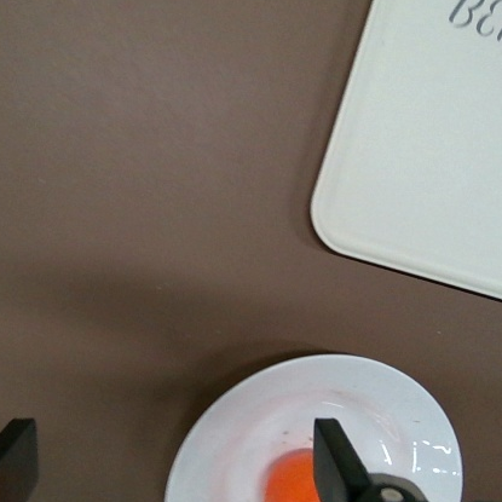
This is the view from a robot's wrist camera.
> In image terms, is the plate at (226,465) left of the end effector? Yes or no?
no
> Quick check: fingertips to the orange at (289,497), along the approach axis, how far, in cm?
15.1 cm
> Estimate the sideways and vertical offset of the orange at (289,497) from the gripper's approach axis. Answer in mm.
right: 68 mm, then down: 124 mm
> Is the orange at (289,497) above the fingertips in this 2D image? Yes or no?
no
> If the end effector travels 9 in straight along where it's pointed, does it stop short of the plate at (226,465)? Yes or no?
no
